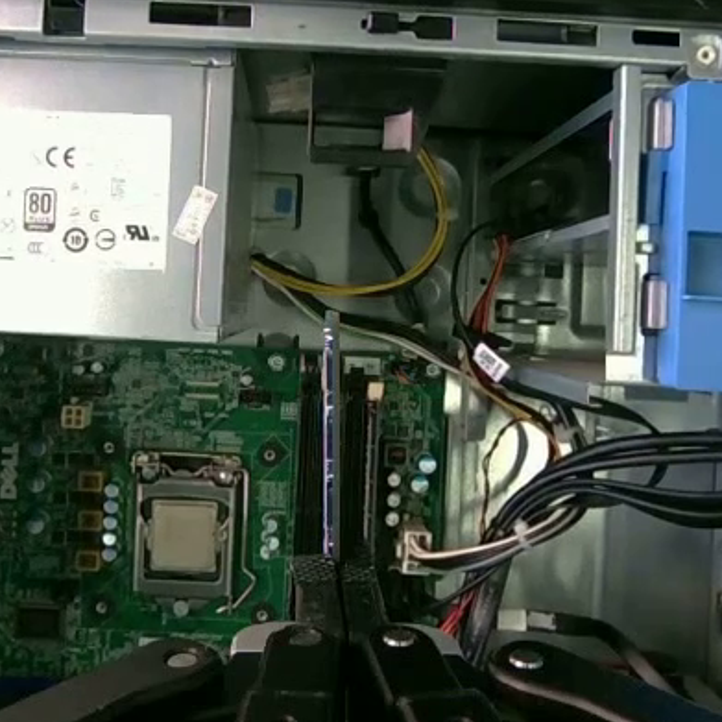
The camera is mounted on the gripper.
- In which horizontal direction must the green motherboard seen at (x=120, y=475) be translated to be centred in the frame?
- right
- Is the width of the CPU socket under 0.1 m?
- yes
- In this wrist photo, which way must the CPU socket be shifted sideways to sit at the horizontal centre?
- right
